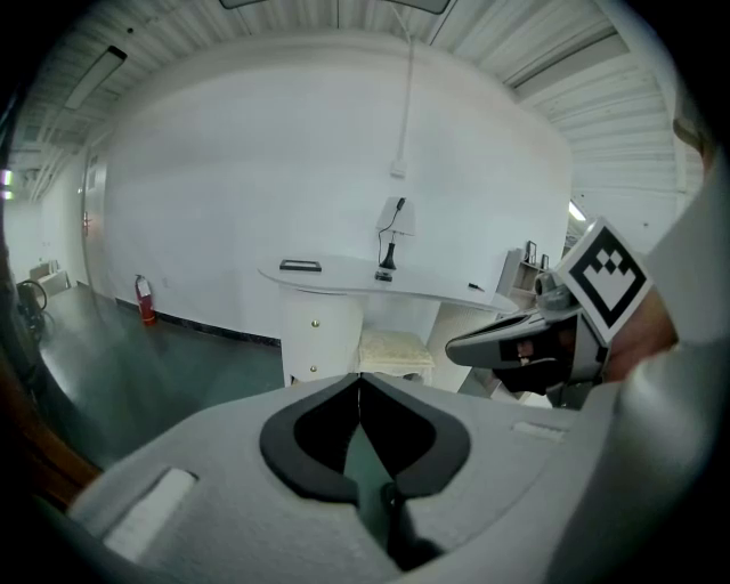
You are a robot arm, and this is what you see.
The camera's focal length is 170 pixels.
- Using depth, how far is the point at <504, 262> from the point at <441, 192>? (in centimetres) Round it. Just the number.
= 79
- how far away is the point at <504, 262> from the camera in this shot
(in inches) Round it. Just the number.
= 46
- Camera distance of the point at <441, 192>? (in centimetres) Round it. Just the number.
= 97
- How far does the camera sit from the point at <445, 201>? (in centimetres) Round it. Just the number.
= 99
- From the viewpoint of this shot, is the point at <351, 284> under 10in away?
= no
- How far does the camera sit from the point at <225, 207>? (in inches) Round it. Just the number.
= 35
